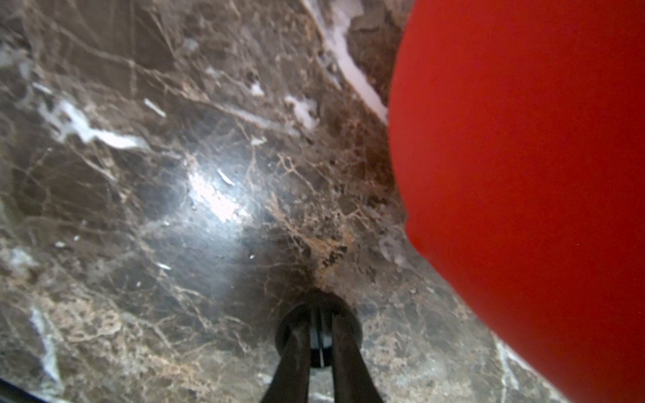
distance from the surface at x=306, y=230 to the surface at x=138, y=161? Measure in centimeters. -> 6.3 centimeters
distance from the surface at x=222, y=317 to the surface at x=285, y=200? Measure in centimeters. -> 5.4 centimeters
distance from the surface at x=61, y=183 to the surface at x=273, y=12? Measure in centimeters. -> 9.1 centimeters
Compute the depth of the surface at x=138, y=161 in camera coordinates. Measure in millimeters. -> 78 millimeters
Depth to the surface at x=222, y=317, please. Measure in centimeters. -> 9.5 centimeters
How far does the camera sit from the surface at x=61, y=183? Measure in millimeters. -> 78 millimeters
